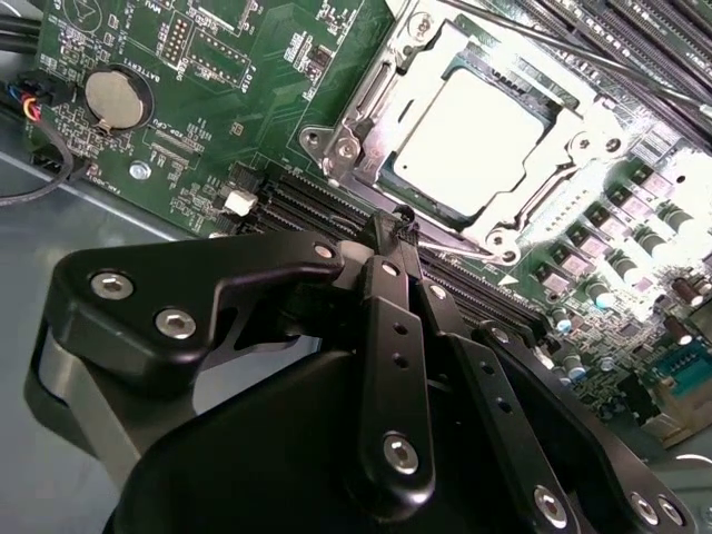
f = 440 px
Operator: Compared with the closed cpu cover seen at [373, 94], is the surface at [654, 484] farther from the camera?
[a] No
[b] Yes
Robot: a
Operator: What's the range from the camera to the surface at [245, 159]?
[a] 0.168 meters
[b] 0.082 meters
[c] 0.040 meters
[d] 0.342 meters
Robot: a
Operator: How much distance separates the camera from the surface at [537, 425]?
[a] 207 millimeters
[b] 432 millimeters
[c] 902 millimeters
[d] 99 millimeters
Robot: d
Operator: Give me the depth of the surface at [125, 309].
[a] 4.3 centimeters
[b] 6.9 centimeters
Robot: b
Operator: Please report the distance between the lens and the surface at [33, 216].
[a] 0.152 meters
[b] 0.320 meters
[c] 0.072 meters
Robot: a
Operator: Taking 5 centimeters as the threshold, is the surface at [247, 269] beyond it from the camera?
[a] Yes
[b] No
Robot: a
